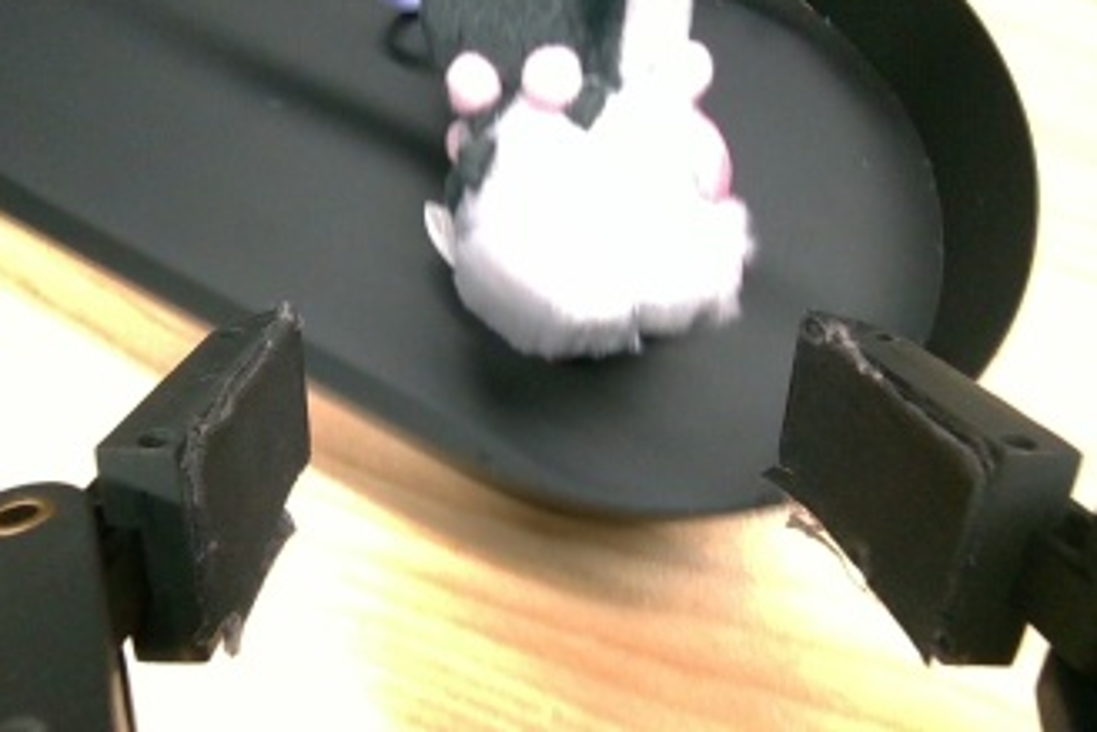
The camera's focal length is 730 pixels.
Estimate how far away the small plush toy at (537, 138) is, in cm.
12.9
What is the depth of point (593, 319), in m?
0.123
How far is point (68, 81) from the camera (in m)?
0.183
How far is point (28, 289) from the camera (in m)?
0.168
